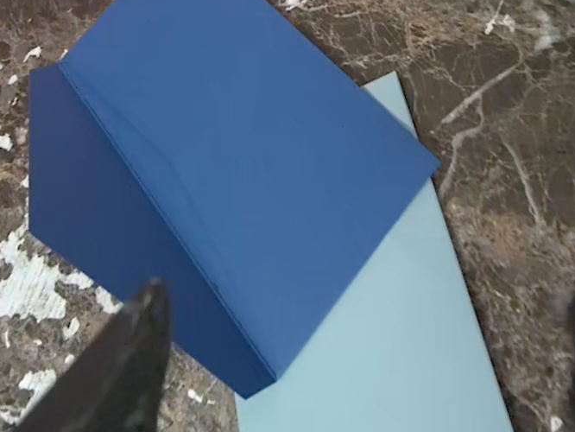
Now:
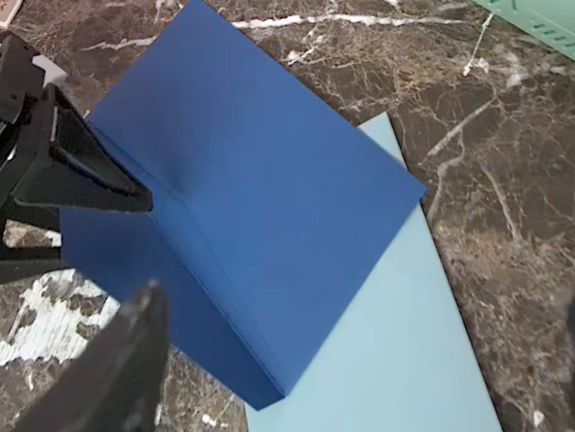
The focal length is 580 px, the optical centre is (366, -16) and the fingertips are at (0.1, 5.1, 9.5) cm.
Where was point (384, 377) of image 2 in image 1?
[385, 367]
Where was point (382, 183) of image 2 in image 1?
[390, 155]
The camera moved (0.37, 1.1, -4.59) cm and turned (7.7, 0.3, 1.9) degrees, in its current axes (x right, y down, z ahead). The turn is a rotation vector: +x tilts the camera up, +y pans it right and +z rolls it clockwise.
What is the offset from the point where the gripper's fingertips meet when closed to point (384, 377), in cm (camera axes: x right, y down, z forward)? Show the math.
Same point in image 1: (385, 367)
Lens distortion: small
Without the rotation = (385, 367) rotated by (-7.7, -0.3, -1.9) degrees = (399, 490)
Shift in y = 490 - 377 = 113 px
Pixels from centre = 490 - (-16) = 506 px
Depth = (focal length × move down - pixels from centre × move ahead) / shift = (580 × 1.1 - 506 × (-4.59)) / 113 = (638 - (-2322.54)) / 113 = 2960.54 / 113 = 26.2 cm
Right of the camera ≈ 0.8 cm
Down from the camera ≈ 16.5 cm
From the fingertips = (right, down, depth) - fingertips = (0.8, 16.5, 26.2) - (0.1, 5.1, 9.5) = (0.7, 11.4, 16.7) cm
Is that point where the fingertips would close? no
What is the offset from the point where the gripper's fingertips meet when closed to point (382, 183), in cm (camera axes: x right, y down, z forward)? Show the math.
Same point in image 1: (390, 155)
Lens distortion: small
Without the rotation = (390, 155) rotated by (-7.7, -0.3, -1.9) degrees = (395, 243)
Shift in y = 243 - 183 = 60 px
Pixels from centre = 243 - (-16) = 259 px
Depth = (focal length × move down - pixels from centre × move ahead) / shift = (580 × 1.1 - 259 × (-4.59)) / 60 = (638 - (-1188.81)) / 60 = 1826.81 / 60 = 30.4 cm
Right of the camera ≈ 0.9 cm
Down from the camera ≈ 9.7 cm
From the fingertips = (right, down, depth) - fingertips = (0.9, 9.7, 30.4) - (0.1, 5.1, 9.5) = (0.8, 4.6, 20.9) cm
Is that point where the fingertips would close? no
